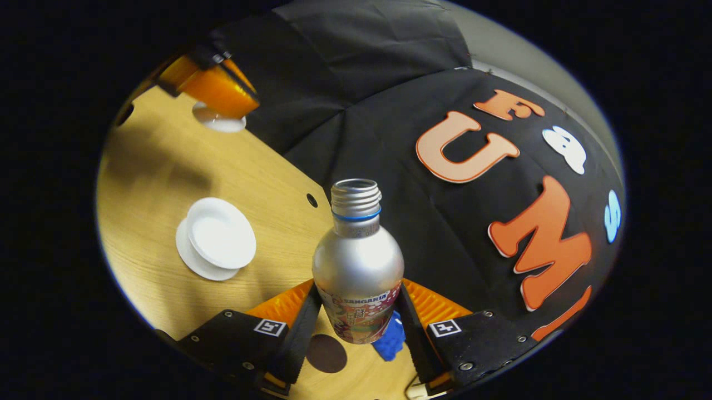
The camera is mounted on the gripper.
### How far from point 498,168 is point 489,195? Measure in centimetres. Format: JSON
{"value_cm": 9.2}

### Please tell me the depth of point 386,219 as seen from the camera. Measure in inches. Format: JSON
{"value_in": 19.4}

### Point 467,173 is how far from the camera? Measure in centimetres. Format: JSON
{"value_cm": 38.7}

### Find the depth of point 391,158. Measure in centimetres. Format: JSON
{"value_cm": 46.3}

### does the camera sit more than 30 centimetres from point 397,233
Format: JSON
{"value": true}

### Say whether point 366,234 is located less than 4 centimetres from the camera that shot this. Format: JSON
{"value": false}

